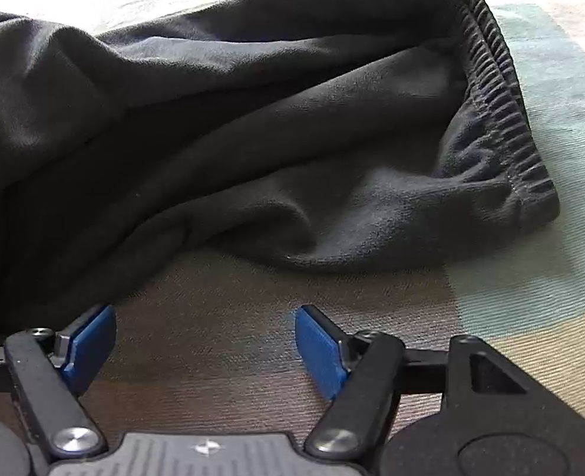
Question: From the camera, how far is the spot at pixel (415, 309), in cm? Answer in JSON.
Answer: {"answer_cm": 17.3}

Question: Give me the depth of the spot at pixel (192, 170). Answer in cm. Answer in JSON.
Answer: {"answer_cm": 20.0}

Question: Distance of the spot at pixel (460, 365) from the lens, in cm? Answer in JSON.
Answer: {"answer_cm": 8.5}

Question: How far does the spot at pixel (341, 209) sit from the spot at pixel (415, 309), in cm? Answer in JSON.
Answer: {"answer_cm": 5.3}

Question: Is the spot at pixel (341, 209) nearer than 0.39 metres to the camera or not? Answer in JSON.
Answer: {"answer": true}

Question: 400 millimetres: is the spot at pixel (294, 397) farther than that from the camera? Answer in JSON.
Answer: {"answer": false}

